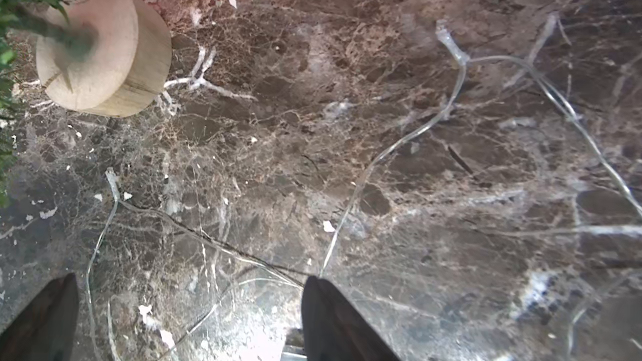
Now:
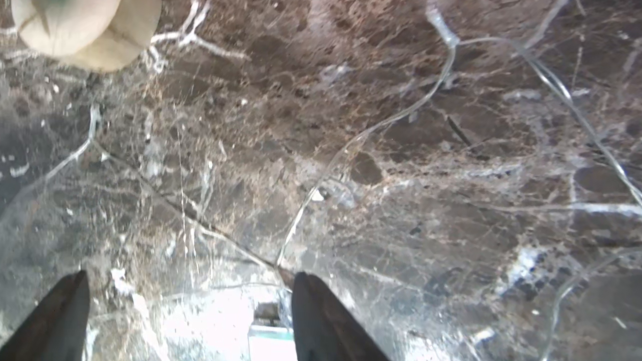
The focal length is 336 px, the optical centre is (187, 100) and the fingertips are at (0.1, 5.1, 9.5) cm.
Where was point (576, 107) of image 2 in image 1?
[581, 128]
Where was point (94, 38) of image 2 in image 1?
[112, 92]
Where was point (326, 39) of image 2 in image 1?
[326, 77]
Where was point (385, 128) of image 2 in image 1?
[389, 159]
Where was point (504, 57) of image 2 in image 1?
[497, 88]
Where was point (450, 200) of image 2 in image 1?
[457, 227]
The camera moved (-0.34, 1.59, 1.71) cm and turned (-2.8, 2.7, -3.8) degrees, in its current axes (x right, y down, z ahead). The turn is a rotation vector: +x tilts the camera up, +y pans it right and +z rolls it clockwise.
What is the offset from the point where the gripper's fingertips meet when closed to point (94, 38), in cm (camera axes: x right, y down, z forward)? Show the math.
In image 1: (112, 92)
Lens distortion: small, but non-square pixels can throw off triangulation
Depth by eye ~ 20.8 cm
Right of the camera ~ -5.8 cm
Down from the camera ~ -3.6 cm
Offset = (right, down, depth) - fingertips = (-5.8, -3.6, 20.8) - (0.1, 5.1, 9.5) = (-5.9, -8.7, 11.3) cm
Between the fingers? no
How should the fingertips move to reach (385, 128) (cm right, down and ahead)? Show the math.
In image 1: (389, 159)
Lens distortion: small, but non-square pixels can throw off triangulation
Depth by eye ~ 18.8 cm
Right of the camera = (x - centre x) * depth / focal length = (385 - 187) * 18.8 / 336 = 11.1 cm
Down from the camera = (y - centre y) * depth / focal length = (128 - 100) * 18.8 / 336 = 1.6 cm
Offset = (right, down, depth) - fingertips = (11.1, 1.6, 18.8) - (0.1, 5.1, 9.5) = (11.0, -3.5, 9.3) cm
Between the fingers? no
